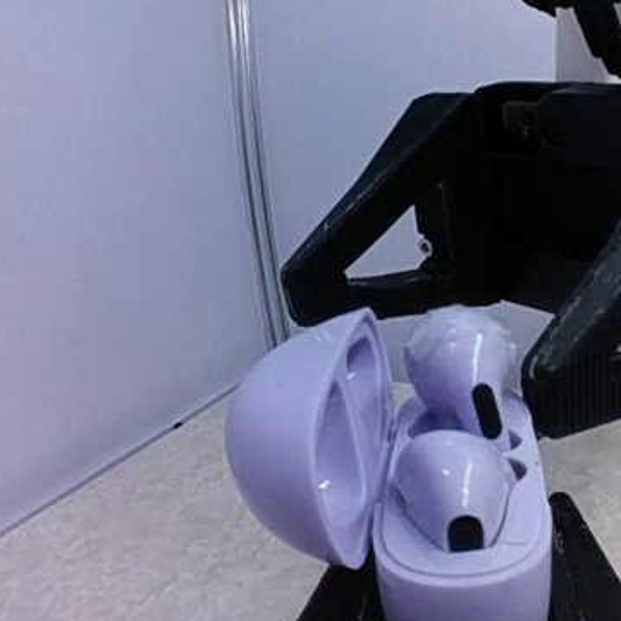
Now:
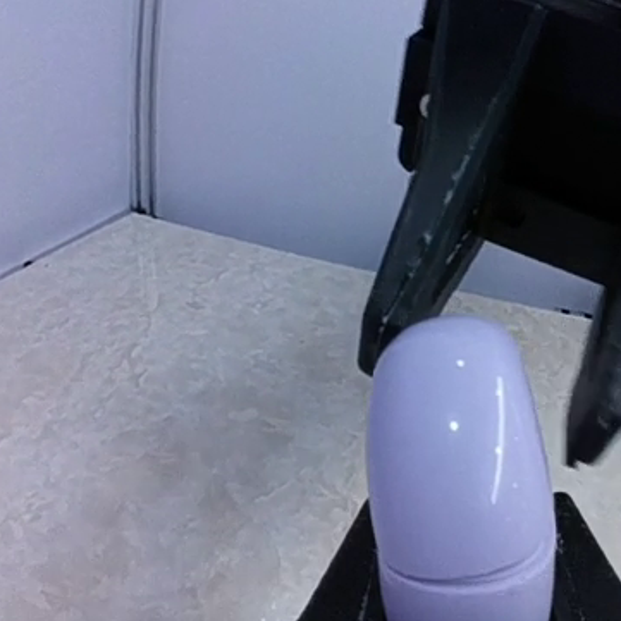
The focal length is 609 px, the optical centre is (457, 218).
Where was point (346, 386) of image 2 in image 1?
hidden
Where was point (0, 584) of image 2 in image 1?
out of view
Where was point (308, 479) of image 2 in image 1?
hidden
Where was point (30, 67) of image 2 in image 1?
[153, 248]
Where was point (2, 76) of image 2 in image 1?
[129, 259]
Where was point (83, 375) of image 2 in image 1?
[242, 522]
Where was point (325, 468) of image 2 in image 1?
hidden
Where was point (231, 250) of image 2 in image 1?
hidden
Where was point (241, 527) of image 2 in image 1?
out of view
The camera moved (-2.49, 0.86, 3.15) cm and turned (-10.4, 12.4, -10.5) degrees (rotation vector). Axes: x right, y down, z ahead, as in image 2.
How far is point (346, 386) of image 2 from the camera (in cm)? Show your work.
Same point in image 1: hidden, so can't triangulate
Depth by eye ≈ 51.7 cm
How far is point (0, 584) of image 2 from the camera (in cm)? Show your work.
Same point in image 1: out of view, so can't triangulate
Depth by eye ≈ 24.4 cm
